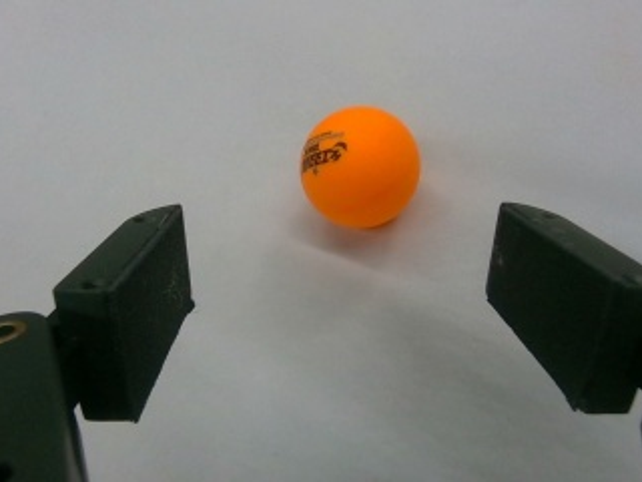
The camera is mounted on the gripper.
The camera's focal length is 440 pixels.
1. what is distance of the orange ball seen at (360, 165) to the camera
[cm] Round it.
13cm from the camera.
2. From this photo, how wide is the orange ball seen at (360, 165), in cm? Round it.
About 4cm across.
